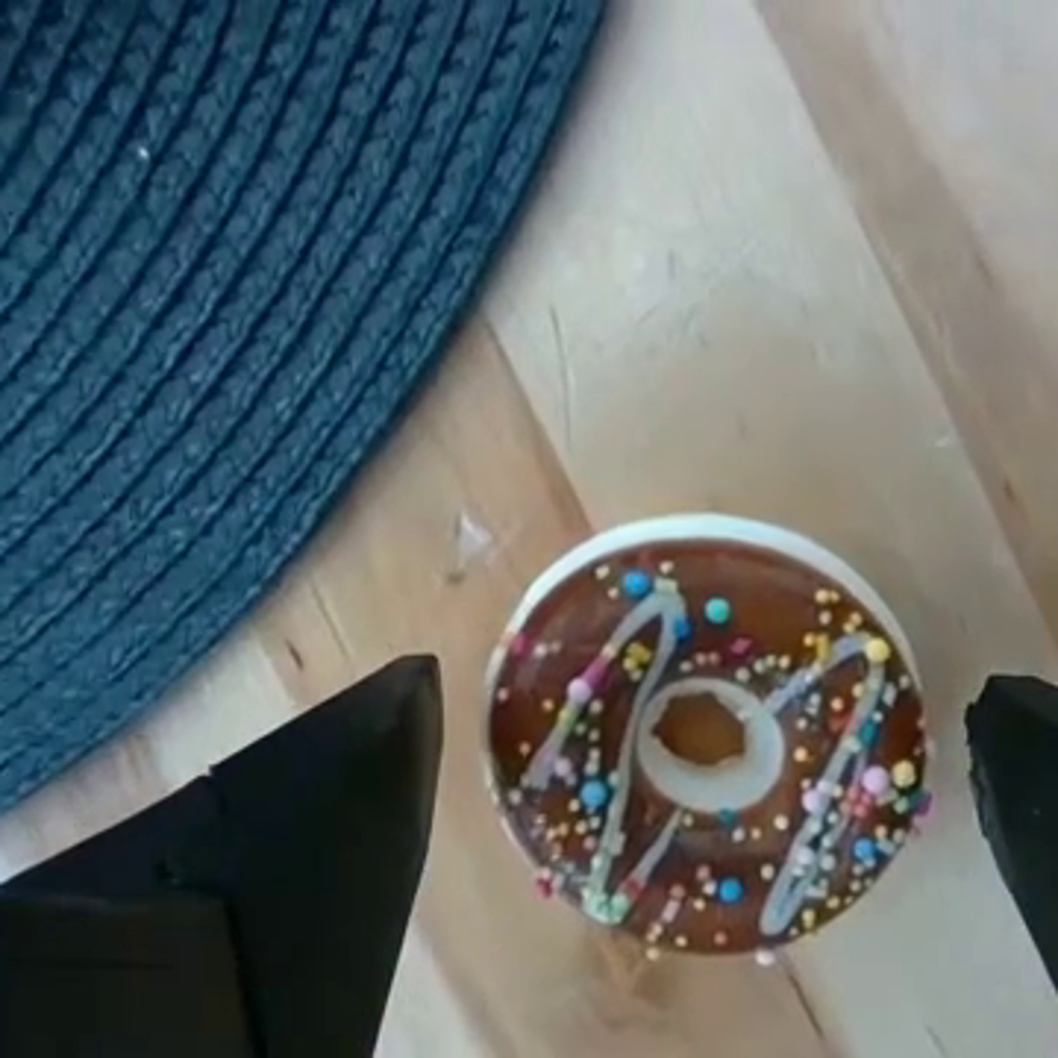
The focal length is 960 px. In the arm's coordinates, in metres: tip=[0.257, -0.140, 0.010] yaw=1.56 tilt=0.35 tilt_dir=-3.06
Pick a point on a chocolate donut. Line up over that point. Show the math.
Chocolate donut: pixel (709, 718)
Going straight down, the gripper lands at: (716, 704)
Gap right in the picture ~ -0.001 m
Gap up in the picture ~ -0.001 m
Picture right, in the arm's axes = (cos(yaw), sin(yaw)) = (cos(1.56), sin(1.56)) = (0.011, 1.000)
Picture up, in the arm's axes = (-sin(yaw), cos(yaw)) = (-1.000, 0.011)
Move = gap right * picture right + gap up * picture up = -0.001 * (0.011, 1.000) + (-0.001) * (-1.000, 0.011) = (0.001, -0.001) m
Goal = tip + move = (0.257, -0.140) + (0.001, -0.001) = (0.258, -0.141) m
Length of the move = sqrt(0.001**2 + (-0.001)**2) = 0.001 m
Lined up before moving (within 0.02 m)? 0.001 < 0.02, so yes
